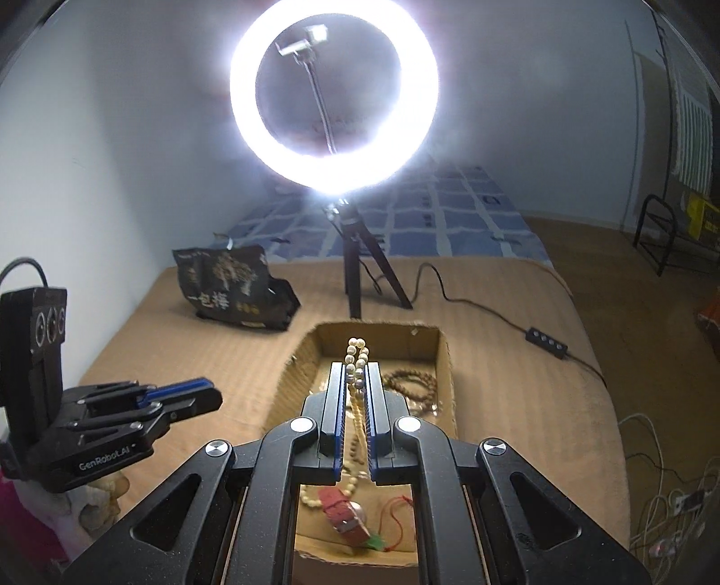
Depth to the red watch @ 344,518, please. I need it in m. about 0.165 m
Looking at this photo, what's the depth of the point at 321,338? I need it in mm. about 358 mm
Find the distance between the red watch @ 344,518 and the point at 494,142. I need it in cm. about 163.7 cm
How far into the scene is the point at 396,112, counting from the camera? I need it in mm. about 229 mm
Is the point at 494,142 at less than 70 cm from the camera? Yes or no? no
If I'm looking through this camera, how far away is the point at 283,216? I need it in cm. about 91.7 cm
